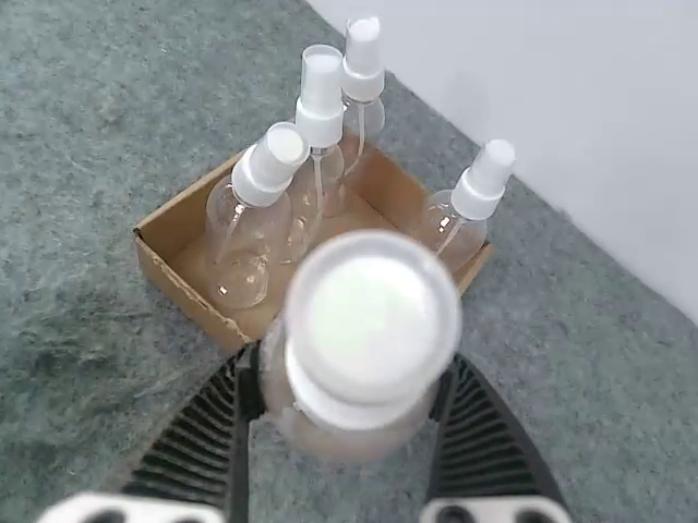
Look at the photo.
The spot at pixel (399, 64) appears at a camera distance of 46.7 centimeters.
Of the spot at pixel (549, 441) and the spot at pixel (230, 436), the camera is farther from the spot at pixel (549, 441).
The spot at pixel (374, 211) lies at roughly 39.7 centimeters from the camera.
From the viewpoint of this photo, the spot at pixel (622, 251) is 44.7 centimeters away.
From the viewpoint of this photo, the spot at pixel (83, 26) is 40.1 centimeters away.
The distance of the spot at pixel (399, 64) from the spot at pixel (645, 448) is about 38.4 centimeters.
The z-distance from the camera to the spot at pixel (645, 448) is 36.9 centimeters.
